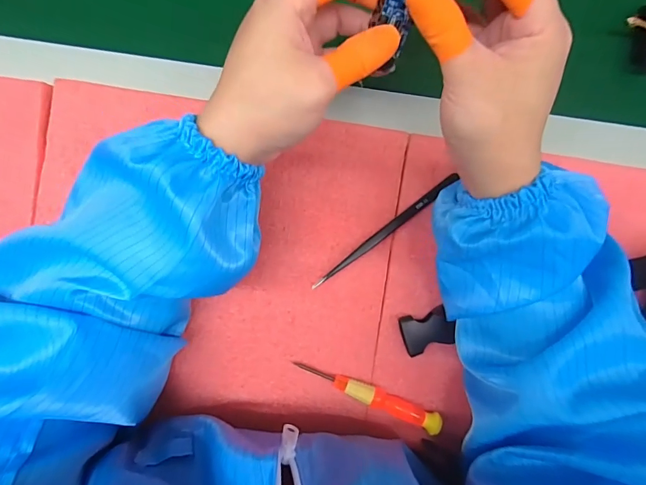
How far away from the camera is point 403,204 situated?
30.2cm

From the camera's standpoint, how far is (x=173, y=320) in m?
0.263

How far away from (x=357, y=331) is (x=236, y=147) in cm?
17.1

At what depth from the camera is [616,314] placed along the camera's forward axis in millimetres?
217

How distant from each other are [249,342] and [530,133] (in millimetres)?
232

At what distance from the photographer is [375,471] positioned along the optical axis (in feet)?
0.764

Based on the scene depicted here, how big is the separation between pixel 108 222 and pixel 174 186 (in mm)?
62

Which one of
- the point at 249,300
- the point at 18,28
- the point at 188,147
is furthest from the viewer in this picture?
the point at 18,28

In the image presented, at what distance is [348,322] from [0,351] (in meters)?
0.215

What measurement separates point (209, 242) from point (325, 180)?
12.7 centimetres

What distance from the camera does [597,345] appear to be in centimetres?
21.2

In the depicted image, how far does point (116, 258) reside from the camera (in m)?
0.206

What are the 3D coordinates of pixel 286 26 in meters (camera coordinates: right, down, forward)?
(-0.018, -0.103, 0.188)

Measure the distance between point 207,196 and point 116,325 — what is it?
0.333 feet

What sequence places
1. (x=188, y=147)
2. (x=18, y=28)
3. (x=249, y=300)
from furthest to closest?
(x=18, y=28) > (x=249, y=300) > (x=188, y=147)

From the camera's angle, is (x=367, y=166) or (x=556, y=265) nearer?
(x=556, y=265)

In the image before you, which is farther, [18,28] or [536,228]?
[18,28]

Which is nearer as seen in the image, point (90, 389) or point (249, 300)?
point (90, 389)

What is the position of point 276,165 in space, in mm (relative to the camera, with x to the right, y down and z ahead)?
(-35, -59, 298)

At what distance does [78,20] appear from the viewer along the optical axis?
1.188 meters

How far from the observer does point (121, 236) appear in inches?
8.35

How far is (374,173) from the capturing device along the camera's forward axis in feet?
0.985

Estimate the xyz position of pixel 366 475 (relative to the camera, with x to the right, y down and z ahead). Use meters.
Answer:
(0.026, 0.137, 0.231)
